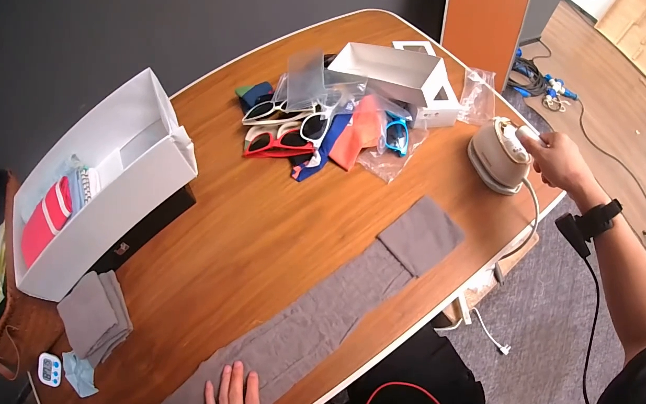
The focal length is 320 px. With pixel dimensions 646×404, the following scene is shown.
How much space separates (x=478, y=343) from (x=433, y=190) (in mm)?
780

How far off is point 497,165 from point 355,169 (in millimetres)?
254

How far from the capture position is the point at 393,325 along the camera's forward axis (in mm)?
443

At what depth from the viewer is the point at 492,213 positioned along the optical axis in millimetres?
520

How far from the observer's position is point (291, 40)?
2.512 ft

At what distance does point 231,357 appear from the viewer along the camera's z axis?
0.439 meters

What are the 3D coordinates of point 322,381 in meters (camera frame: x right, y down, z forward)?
(-0.011, 0.255, 0.414)

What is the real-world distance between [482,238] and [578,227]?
17.8 cm

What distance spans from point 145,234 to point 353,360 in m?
0.433

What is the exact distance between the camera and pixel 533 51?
1670 mm

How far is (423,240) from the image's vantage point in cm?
49.8

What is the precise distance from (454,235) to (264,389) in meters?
0.391

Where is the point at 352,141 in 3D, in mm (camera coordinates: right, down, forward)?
(49, -108, 563)

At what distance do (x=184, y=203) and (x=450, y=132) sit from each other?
52.2cm

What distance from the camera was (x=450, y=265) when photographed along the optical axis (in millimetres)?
477

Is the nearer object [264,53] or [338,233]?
[338,233]

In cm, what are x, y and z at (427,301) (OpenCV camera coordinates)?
(15.7, 15.2, 45.5)

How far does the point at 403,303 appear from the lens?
18.02 inches

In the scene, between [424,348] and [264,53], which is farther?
[264,53]

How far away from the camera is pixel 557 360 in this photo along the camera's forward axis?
0.908 metres
